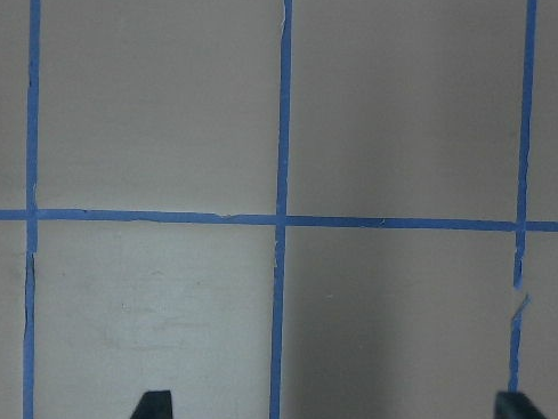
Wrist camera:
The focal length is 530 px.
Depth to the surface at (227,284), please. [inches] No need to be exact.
Roughly 20 in.
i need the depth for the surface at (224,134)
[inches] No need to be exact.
Roughly 20 in.
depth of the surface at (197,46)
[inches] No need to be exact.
Roughly 20 in.
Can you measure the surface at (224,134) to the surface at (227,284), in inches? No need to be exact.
Roughly 6 in.
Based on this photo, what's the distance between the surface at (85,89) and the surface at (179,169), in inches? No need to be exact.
Roughly 5 in.
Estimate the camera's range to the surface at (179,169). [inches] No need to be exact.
Roughly 20 in.
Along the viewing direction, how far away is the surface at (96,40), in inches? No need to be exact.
Roughly 20 in.
